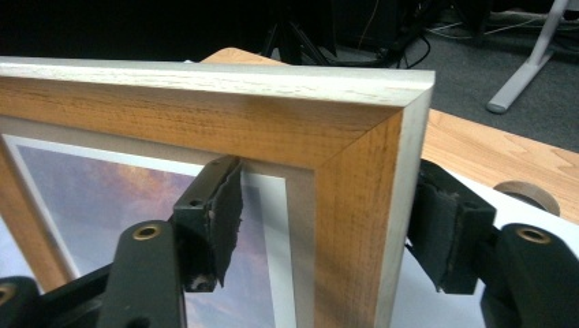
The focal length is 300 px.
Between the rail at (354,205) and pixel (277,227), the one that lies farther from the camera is pixel (277,227).
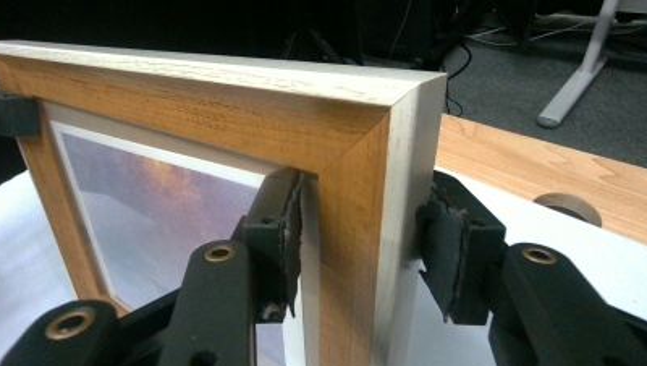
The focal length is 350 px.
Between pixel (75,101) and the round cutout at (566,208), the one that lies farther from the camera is the round cutout at (566,208).
